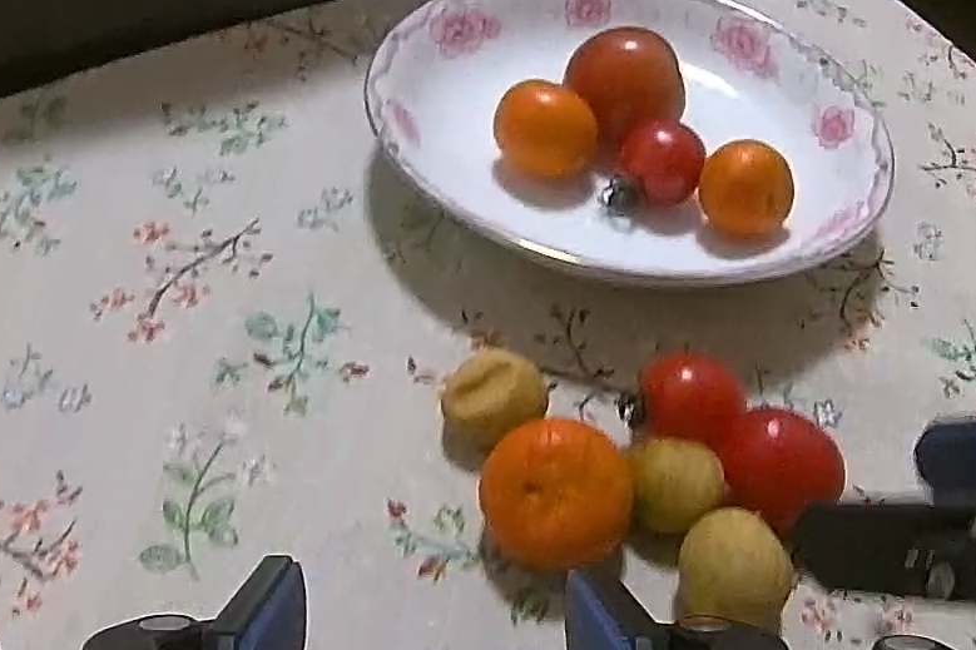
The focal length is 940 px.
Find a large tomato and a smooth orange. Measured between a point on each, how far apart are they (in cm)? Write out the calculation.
Large tomato: at (781, 465), depth ≈ 21.8 cm
Smooth orange: at (558, 481), depth ≈ 21.0 cm
Gap in the image plane ≈ 5.6 cm
Depth gap = 21.8 - 21.0 = 0.8 cm
Distance = sqrt(gap in the image plane^2 + depth gap^2) = sqrt(5.6^2 + 0.8^2) = 5.7 cm
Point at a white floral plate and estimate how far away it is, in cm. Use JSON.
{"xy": [440, 74], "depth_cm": 33.5}
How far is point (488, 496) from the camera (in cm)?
21.6
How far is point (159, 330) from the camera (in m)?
0.271
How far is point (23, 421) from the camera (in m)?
0.245
